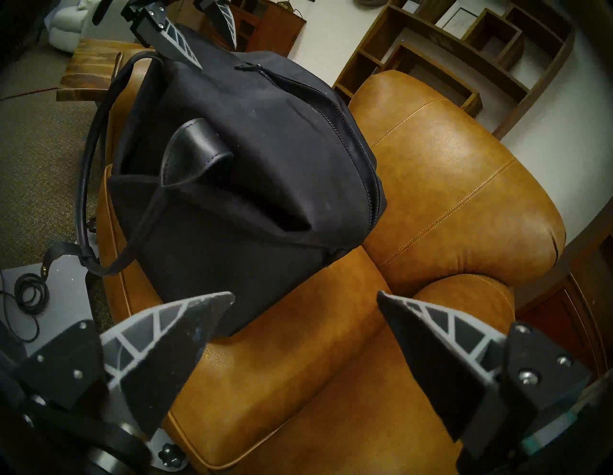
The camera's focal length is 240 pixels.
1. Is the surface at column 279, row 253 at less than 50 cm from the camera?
yes
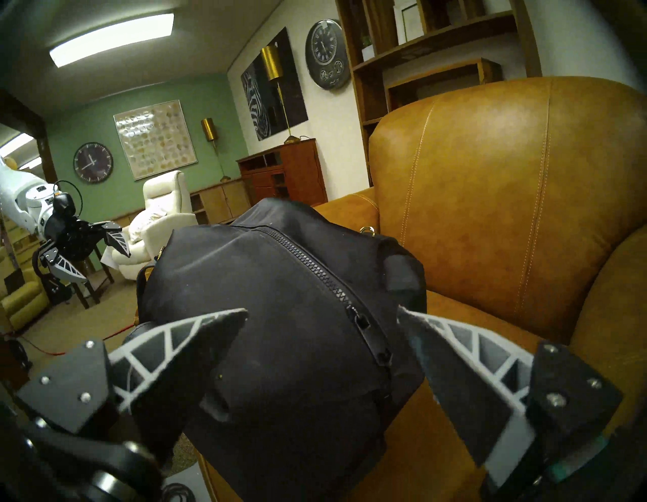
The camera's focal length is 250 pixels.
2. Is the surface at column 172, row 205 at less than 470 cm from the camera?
yes
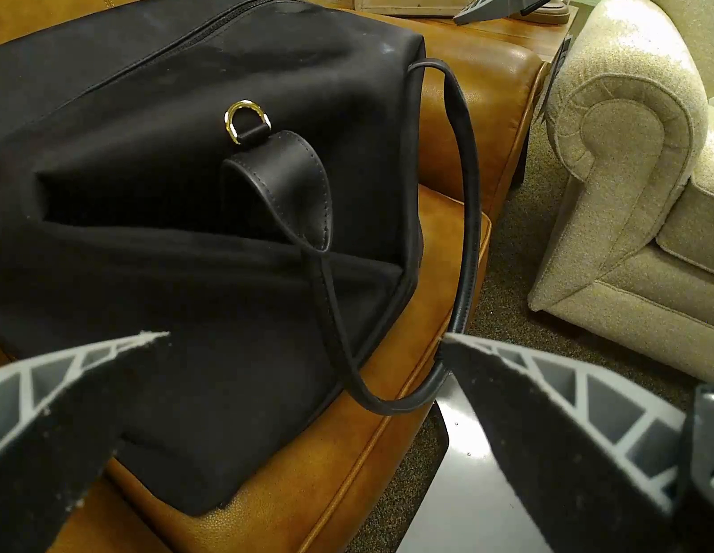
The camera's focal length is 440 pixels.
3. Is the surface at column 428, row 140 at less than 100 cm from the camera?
yes
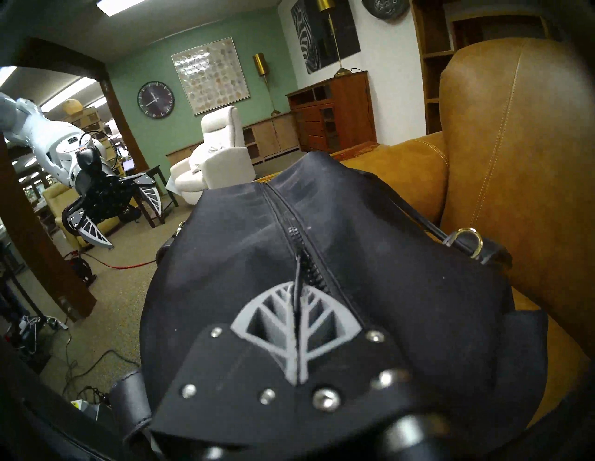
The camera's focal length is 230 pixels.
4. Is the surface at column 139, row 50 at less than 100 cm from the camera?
no
